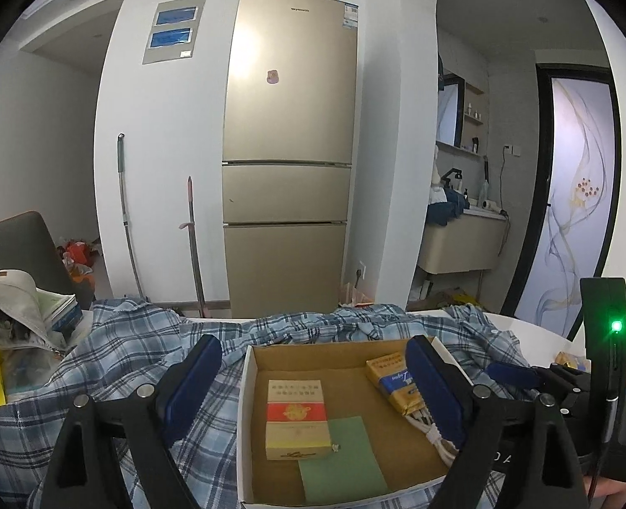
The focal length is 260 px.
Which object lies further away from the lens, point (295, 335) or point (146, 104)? point (146, 104)
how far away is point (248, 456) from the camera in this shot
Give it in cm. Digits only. 16.4
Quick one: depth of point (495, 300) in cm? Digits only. 175.5
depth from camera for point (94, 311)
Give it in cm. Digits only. 28.4
